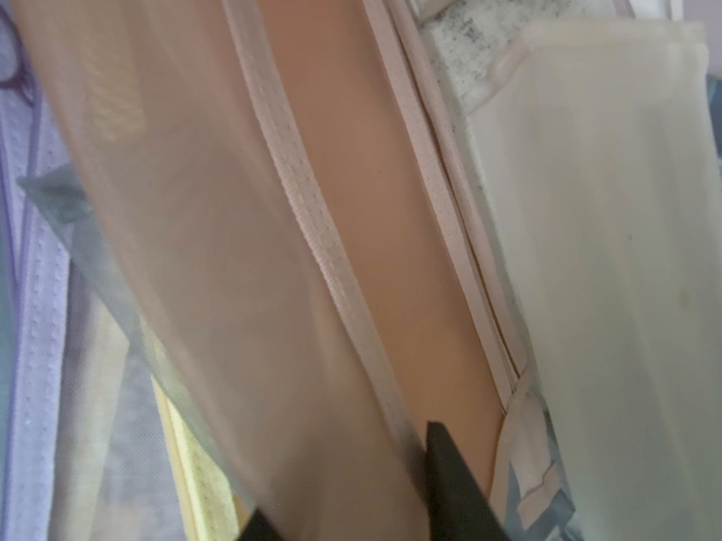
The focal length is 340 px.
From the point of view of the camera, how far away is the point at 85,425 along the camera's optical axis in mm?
141

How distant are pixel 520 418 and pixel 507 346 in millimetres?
37

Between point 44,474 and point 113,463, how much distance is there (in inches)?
0.83

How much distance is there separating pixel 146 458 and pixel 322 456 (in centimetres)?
11.8

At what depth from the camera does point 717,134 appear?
165 millimetres

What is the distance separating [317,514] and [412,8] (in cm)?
17.7

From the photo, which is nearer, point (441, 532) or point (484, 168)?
point (441, 532)

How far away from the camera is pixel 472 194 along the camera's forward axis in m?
0.16

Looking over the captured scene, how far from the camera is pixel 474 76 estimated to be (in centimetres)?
15.9

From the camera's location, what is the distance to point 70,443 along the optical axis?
138mm

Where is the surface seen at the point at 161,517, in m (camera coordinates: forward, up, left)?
(0.152, -0.098, 0.086)

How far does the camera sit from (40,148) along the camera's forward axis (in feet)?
0.40

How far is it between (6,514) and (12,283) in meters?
0.08

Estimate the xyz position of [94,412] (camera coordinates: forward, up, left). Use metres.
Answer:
(0.141, -0.053, 0.108)

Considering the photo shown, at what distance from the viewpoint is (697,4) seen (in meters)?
0.17

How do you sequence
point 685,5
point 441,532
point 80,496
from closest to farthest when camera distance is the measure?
point 441,532 → point 80,496 → point 685,5

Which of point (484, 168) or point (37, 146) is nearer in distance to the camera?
point (37, 146)

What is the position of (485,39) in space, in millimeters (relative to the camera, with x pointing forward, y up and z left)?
(160, 105, -61)

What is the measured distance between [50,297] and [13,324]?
17 millimetres

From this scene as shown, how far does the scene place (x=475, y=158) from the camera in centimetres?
15.9

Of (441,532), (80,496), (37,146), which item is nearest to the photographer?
(441,532)

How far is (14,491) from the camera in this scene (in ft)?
0.43
